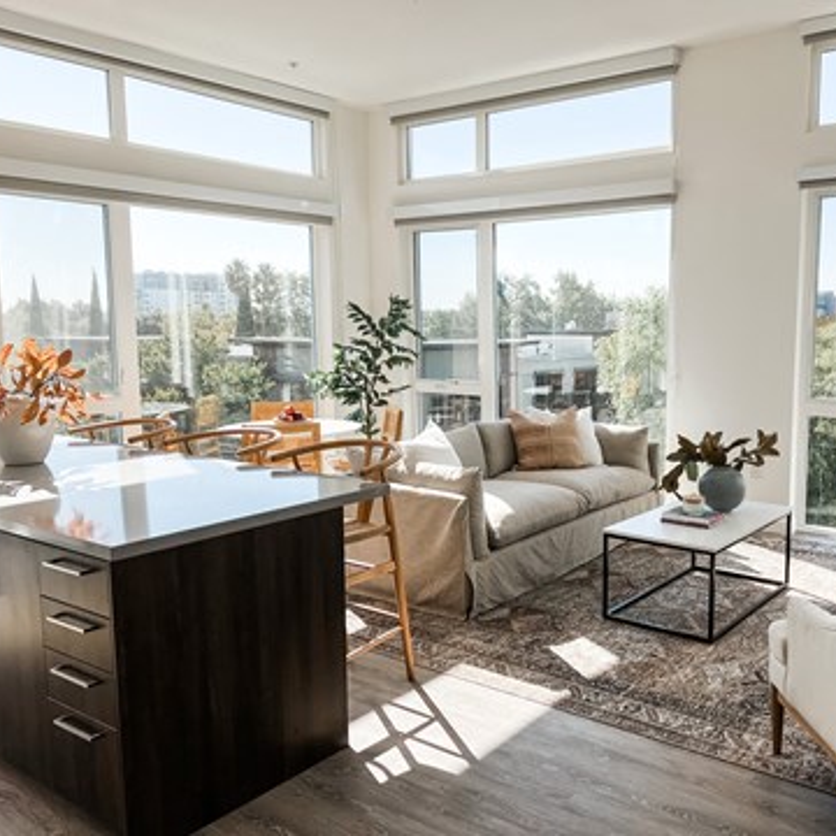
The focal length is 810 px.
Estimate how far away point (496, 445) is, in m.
5.133
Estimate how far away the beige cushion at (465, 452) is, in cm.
489.8
